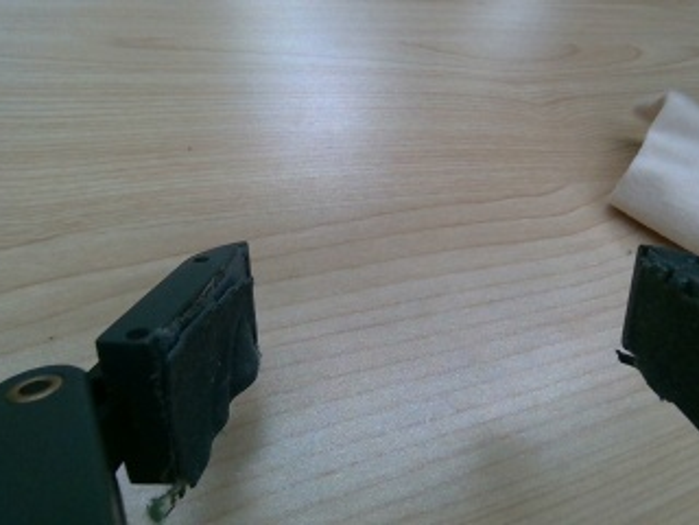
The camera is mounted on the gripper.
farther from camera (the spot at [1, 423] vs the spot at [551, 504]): spot at [551, 504]
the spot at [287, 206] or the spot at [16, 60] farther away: spot at [16, 60]
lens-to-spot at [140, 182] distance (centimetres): 14.5
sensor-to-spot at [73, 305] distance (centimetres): 12.0
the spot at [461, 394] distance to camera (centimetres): 11.7
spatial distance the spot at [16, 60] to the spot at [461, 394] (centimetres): 18.1
